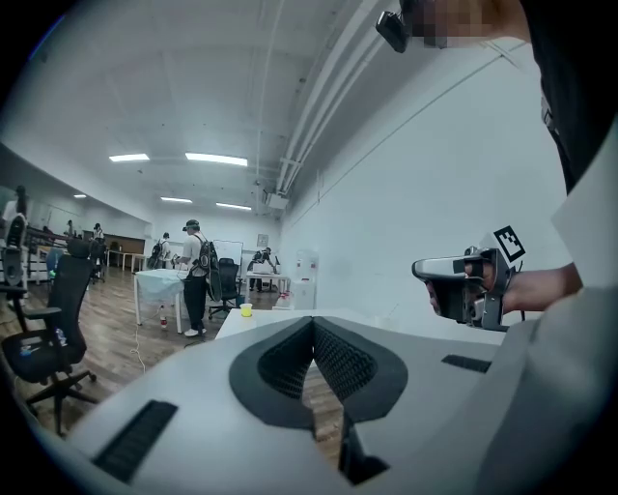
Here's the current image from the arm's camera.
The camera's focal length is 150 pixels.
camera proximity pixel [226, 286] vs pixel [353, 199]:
Pixel [353, 199].
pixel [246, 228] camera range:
5.49 metres.
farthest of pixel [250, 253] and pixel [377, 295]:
Pixel [250, 253].
